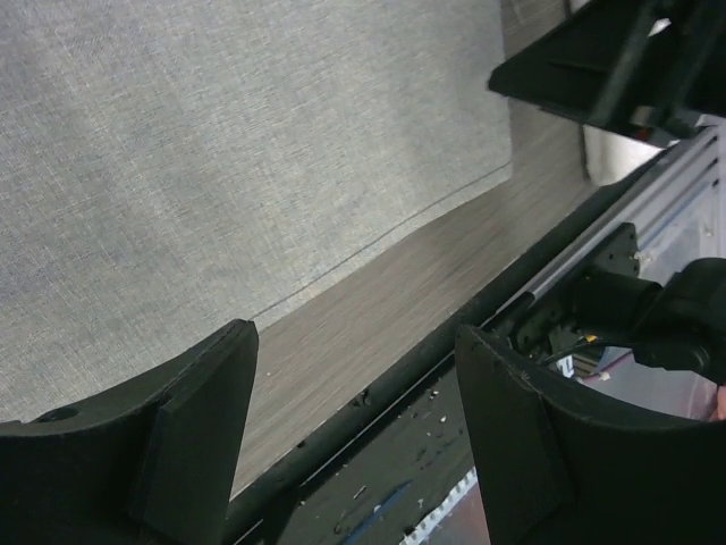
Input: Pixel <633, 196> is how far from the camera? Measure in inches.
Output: 18.9 inches
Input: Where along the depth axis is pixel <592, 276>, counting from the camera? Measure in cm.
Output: 42.0 centimeters
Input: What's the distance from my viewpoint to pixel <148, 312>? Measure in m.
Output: 0.227 meters
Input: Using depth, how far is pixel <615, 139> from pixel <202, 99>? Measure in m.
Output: 0.340 meters
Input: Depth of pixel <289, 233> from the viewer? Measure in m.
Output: 0.261 meters
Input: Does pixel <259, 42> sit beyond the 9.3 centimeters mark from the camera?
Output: yes
